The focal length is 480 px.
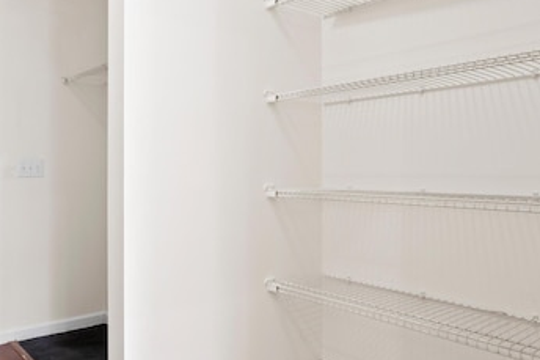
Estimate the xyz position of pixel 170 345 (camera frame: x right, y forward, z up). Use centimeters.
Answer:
(-33, 154, -53)

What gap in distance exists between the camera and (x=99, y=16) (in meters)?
3.39

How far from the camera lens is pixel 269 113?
183 cm

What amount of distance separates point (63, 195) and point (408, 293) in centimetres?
246

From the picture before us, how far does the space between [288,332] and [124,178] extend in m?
0.92

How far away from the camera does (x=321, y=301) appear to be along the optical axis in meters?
1.84

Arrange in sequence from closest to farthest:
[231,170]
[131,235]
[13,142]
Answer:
[131,235], [231,170], [13,142]

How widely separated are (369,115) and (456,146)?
13.9 inches

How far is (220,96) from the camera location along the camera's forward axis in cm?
168

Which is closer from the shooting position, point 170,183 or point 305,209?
point 170,183

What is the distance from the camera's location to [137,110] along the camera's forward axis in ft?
4.78

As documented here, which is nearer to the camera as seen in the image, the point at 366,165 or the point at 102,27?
the point at 366,165

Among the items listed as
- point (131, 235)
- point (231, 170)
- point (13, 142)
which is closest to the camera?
point (131, 235)

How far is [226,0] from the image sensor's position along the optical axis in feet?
5.51

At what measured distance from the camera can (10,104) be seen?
2.98 m

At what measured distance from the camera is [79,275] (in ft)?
10.9

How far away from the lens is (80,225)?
3.34 m

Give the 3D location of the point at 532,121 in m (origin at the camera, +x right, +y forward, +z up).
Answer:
(0.75, 1.46, 0.17)

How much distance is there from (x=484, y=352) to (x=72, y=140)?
9.20 feet

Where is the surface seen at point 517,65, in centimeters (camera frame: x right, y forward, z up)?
(71, 147, 33)

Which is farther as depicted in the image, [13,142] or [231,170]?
[13,142]

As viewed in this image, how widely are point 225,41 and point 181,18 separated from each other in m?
0.19

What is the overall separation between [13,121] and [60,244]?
35.0 inches
